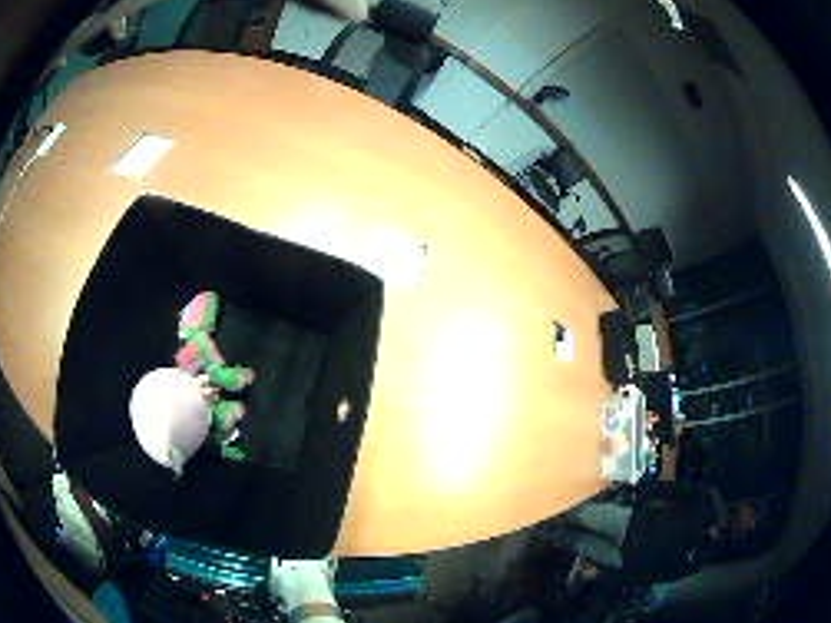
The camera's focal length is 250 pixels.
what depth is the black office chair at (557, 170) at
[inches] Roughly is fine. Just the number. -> 81
